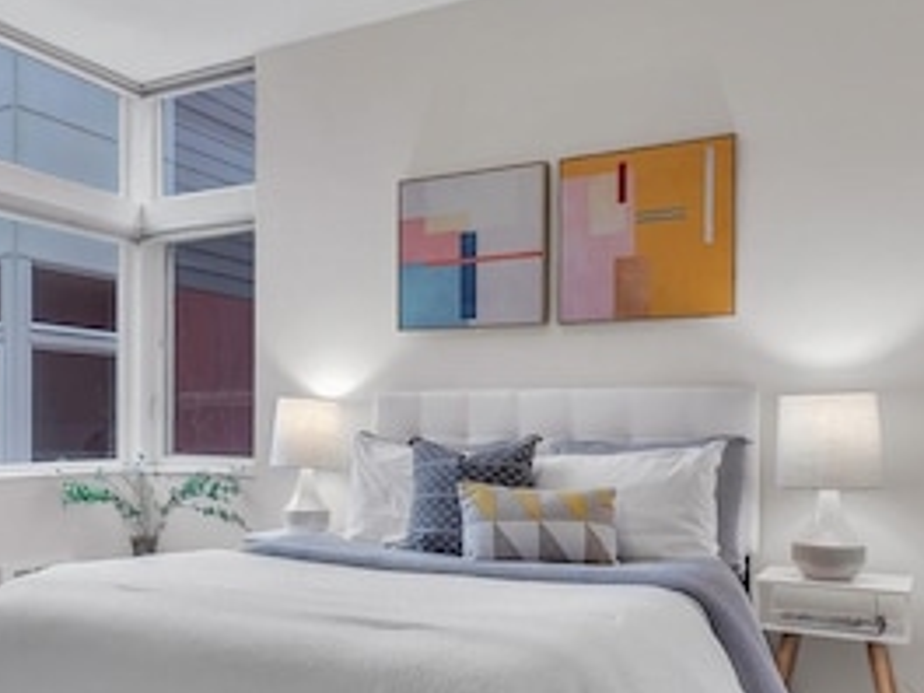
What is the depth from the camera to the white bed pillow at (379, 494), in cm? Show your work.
Edge pixels: (382, 436), (374, 543)
True size across the line of sight ≈ 37.0 cm
Size in the image = sqrt((382 - 374)^2 + (543 - 436)^2) = 107 px
Focal length ≈ 980 px
Distance = focal length * true size / size in the image = 980 * 37.0 / 107 = 338.9 cm
